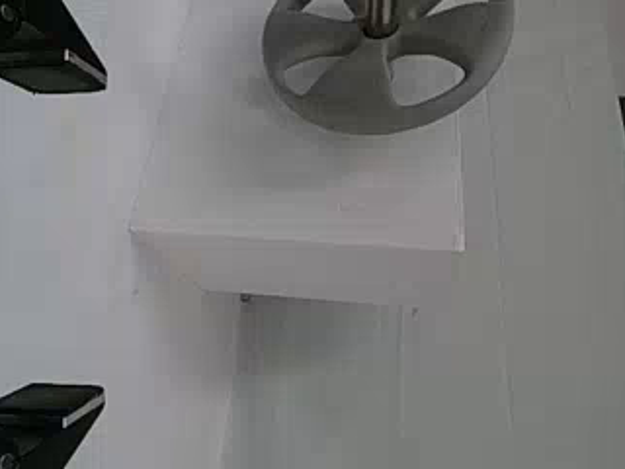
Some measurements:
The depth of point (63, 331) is forty-two centimetres.
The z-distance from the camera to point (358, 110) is forty-four centimetres.
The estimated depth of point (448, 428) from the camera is ninety-two centimetres.
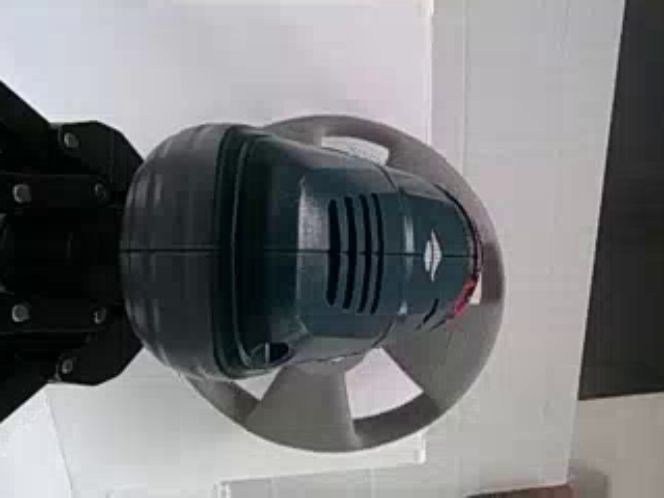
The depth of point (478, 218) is thirty-four centimetres.
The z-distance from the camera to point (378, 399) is forty-nine centimetres.
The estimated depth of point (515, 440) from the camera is one hundred twenty-three centimetres.
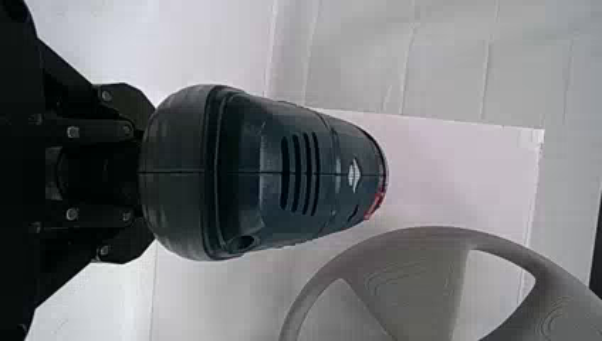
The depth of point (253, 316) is thirty-four centimetres.
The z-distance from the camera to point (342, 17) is ninety centimetres.
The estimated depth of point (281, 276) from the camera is thirty-three centimetres.
